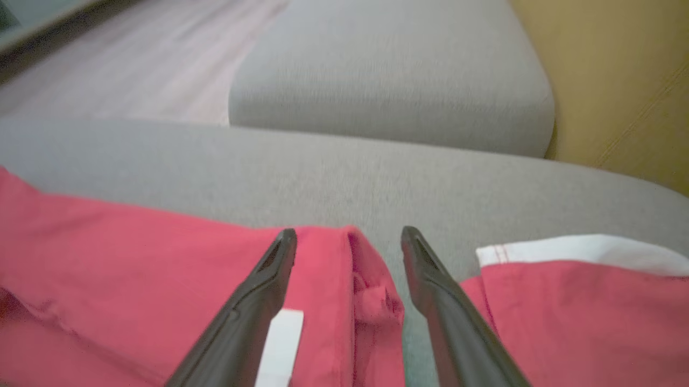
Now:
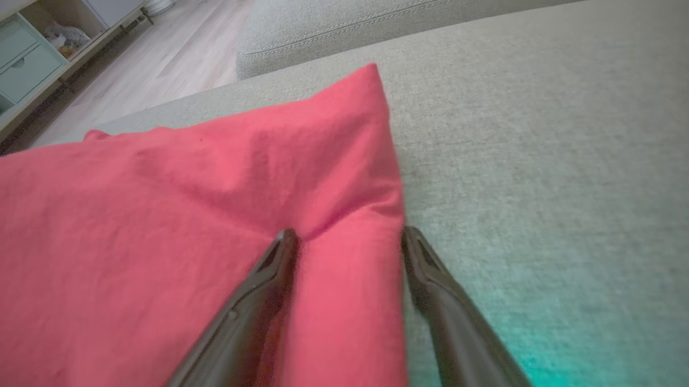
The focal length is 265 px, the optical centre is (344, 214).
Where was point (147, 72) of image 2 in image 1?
[163, 31]
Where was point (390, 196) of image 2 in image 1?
hidden
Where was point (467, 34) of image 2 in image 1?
[374, 172]
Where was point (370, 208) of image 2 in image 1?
hidden
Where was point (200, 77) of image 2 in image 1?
[213, 55]
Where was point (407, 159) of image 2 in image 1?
hidden
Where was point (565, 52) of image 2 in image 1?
[410, 222]
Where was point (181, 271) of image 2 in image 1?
[111, 323]
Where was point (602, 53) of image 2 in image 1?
[430, 232]
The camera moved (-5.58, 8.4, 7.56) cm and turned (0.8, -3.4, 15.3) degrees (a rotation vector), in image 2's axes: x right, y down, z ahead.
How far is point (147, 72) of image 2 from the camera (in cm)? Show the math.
In image 1: (163, 31)
Lens distortion: too large to triangulate
Depth ≈ 151.0 cm
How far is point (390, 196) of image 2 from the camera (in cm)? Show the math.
In image 1: hidden, so can't triangulate
Depth ≈ 10.2 cm
